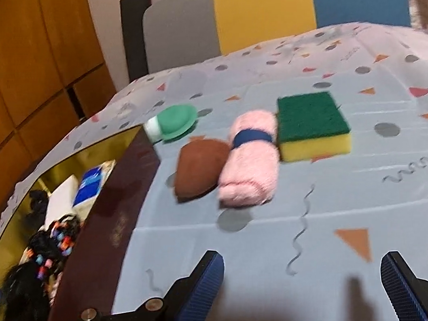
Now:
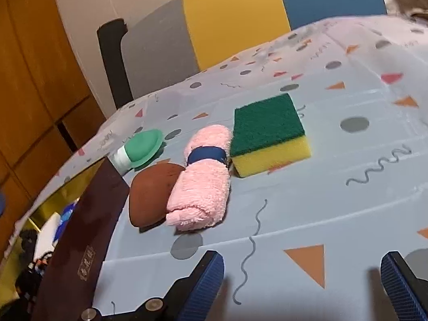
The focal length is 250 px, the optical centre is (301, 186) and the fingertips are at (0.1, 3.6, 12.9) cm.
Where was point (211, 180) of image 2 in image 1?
[267, 160]
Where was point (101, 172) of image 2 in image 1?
[136, 140]
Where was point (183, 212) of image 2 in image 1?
[238, 187]
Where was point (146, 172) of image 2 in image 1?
[195, 145]
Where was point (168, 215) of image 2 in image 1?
[222, 189]
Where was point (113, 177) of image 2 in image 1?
[142, 147]
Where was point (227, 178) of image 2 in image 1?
[277, 161]
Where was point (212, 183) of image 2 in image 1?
[268, 163]
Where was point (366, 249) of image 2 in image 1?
[402, 236]
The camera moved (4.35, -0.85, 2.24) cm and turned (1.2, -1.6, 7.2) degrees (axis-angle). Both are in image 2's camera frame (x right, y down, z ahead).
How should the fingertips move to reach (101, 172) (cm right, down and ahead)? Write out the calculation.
Match in image 1: (136, 140)
Lens distortion: too large to triangulate
Depth by eye ≈ 20.7 cm
Right of the camera ≈ -21.8 cm
Down from the camera ≈ -1.5 cm
Offset = (right, down, depth) − fingertips = (-21.8, -1.5, 20.7) − (0.1, 3.6, 12.9) = (-21.9, -5.1, 7.8) cm
Is that point where the fingertips would close? no
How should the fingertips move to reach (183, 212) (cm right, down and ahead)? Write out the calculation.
Match in image 1: (238, 187)
Lens distortion: too large to triangulate
Depth by eye ≈ 16.5 cm
Right of the camera ≈ -8.6 cm
Down from the camera ≈ 1.9 cm
Offset = (right, down, depth) − fingertips = (-8.6, 1.9, 16.5) − (0.1, 3.6, 12.9) = (-8.7, -1.7, 3.6) cm
Is that point where the fingertips would close? no
